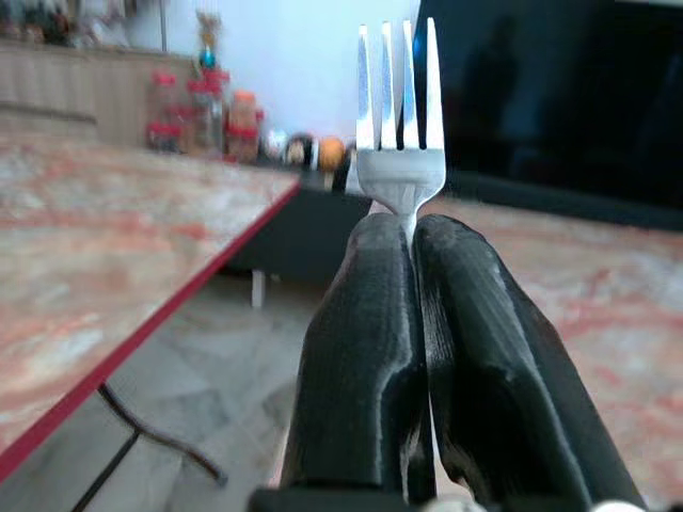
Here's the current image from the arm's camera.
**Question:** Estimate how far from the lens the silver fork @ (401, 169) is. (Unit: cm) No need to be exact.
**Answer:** I'd estimate 11 centimetres.

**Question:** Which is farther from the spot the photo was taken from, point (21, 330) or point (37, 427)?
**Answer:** Point (21, 330) is farther.

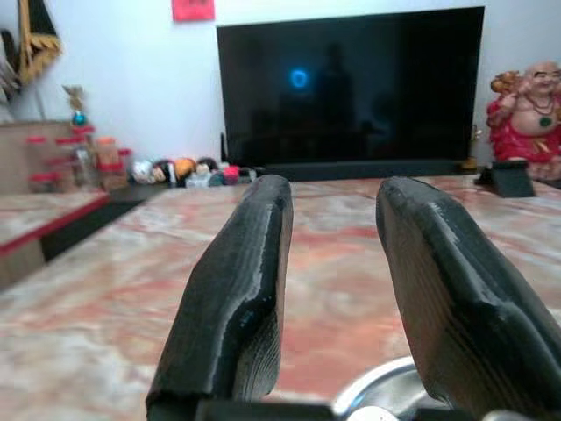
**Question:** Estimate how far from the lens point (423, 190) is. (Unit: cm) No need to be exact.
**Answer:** I'd estimate 8 centimetres.

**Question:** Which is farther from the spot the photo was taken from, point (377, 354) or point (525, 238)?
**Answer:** Point (525, 238) is farther.

